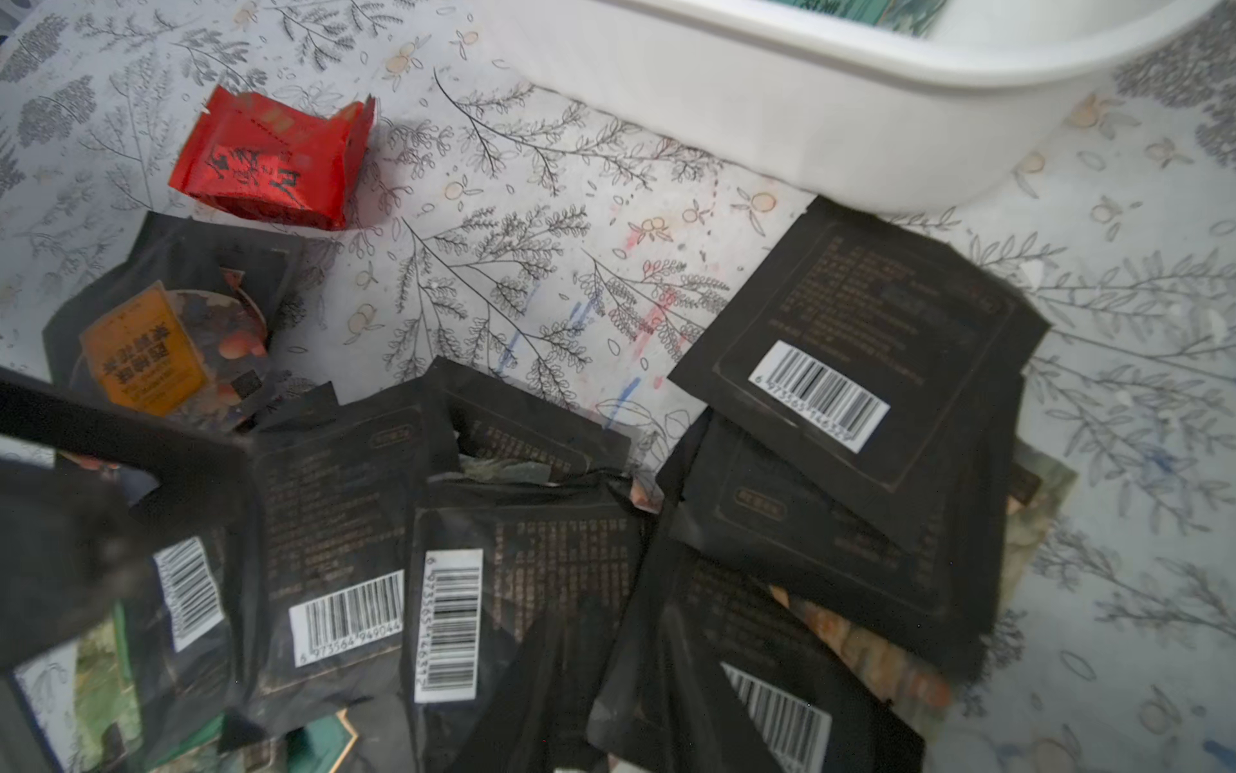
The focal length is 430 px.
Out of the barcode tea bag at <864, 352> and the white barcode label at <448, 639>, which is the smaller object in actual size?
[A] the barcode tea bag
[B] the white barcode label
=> B
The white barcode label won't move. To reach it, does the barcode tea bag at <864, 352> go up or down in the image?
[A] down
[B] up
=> A
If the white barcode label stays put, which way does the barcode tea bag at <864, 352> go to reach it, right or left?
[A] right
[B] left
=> B
